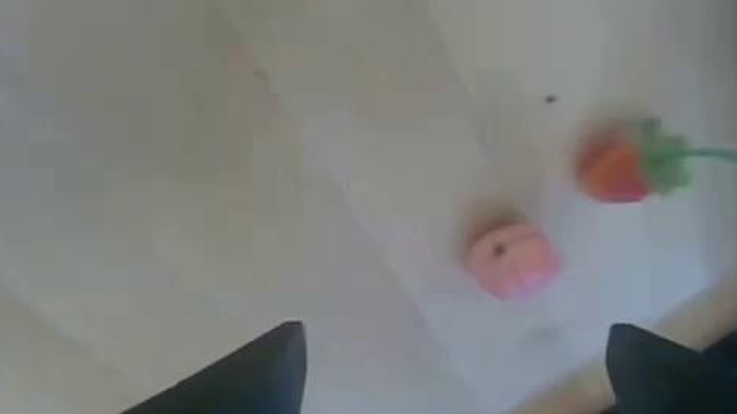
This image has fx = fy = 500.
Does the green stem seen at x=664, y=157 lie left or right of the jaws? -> right
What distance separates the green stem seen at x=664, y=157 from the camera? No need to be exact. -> 0.17 m
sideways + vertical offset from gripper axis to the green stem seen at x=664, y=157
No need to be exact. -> right: 0.08 m / up: 0.03 m
